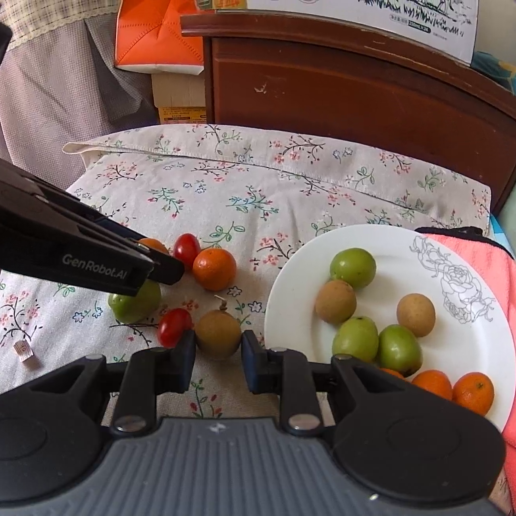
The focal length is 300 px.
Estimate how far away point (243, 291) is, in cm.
20.5
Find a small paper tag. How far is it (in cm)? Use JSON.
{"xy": [23, 350], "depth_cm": 17.1}
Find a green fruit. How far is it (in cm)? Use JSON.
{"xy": [356, 339], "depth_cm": 14.5}
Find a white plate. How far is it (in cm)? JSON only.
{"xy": [402, 269], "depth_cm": 20.2}
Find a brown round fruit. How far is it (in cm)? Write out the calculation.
Position in the image: (336, 303)
Edges: (326, 322), (346, 282)
Size in pixels = sqrt((346 - 326)**2 + (322 - 282)**2) = 45 px
Actual size ~ 2.7 cm
Depth = focal length * actual size / size in pixels = 300 * 2.7 / 45 = 18.0 cm
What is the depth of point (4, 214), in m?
0.073
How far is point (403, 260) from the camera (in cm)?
20.5
